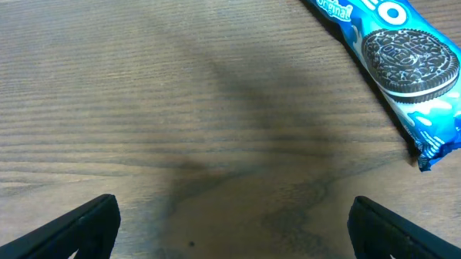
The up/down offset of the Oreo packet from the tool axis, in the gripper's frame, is 1.6 inches up.
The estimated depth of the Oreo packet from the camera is 4.7 inches.
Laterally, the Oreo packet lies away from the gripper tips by 3.7 inches to the right.
